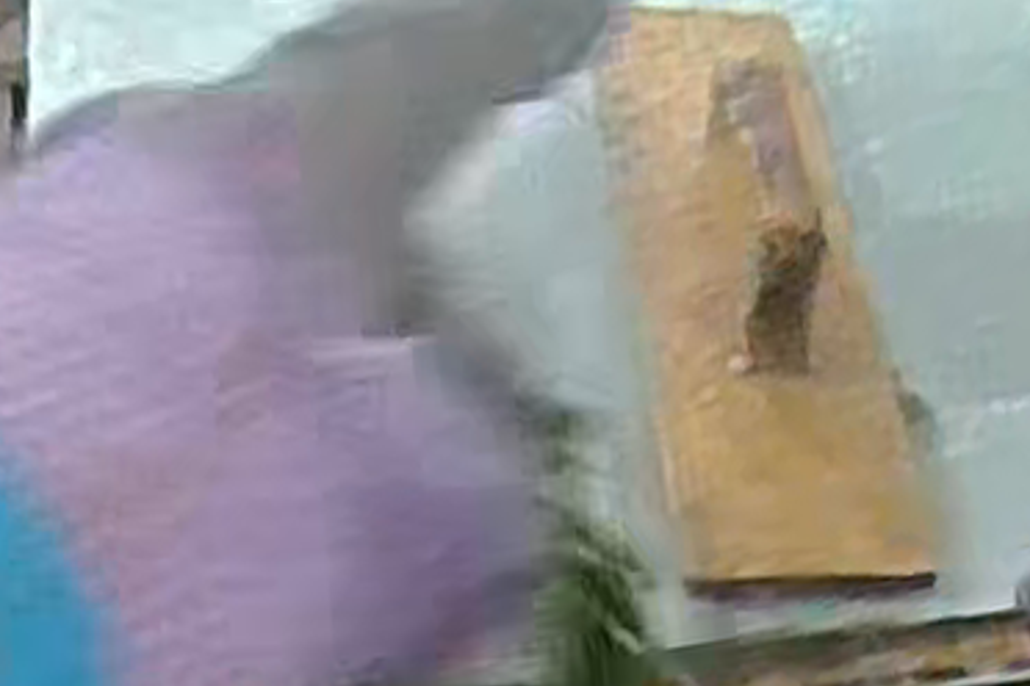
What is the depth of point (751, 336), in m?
0.418
